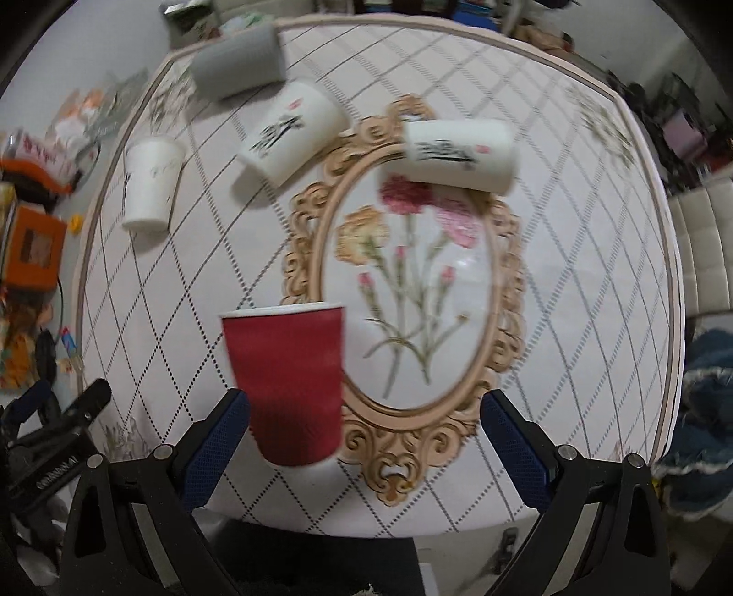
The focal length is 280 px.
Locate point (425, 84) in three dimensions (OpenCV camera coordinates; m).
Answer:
(0.072, -0.267, 0.248)

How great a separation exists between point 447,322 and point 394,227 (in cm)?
9.2

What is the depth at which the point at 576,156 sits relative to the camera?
0.242 metres

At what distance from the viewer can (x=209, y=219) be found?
0.782 feet

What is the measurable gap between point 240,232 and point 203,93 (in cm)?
19.6

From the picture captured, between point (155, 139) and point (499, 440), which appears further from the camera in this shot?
point (155, 139)

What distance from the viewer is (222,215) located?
0.782 feet

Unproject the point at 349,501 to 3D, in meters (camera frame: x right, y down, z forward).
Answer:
(-0.014, 0.174, 0.217)

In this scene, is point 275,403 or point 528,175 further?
point 528,175

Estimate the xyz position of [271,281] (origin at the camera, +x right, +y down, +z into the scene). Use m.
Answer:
(-0.079, -0.026, 0.233)

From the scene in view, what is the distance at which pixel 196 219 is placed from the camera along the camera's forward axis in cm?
23.9

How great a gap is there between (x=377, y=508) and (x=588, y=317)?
11.22 inches

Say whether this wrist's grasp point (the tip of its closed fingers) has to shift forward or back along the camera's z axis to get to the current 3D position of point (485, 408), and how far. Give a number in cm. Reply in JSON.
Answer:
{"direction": "back", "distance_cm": 2.4}

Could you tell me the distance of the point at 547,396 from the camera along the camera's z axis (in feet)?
0.730

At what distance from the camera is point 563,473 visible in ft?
0.180

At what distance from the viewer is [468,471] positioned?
218 mm

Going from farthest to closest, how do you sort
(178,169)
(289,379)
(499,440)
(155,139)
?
(178,169), (155,139), (289,379), (499,440)

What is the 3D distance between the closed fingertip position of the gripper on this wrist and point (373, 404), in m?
0.104

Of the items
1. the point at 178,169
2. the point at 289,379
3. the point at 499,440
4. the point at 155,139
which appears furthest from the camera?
the point at 178,169

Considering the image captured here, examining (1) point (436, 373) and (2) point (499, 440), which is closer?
(2) point (499, 440)

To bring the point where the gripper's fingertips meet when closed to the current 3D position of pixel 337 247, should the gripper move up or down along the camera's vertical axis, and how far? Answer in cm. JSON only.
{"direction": "up", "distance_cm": 9.0}

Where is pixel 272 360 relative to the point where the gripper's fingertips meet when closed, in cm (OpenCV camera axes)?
(-5.3, -0.9, 2.4)

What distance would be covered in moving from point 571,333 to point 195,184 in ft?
1.372

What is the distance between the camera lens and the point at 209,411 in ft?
0.738

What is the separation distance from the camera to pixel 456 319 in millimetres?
229

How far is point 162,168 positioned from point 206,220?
0.247 feet

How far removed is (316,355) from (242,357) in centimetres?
4.5
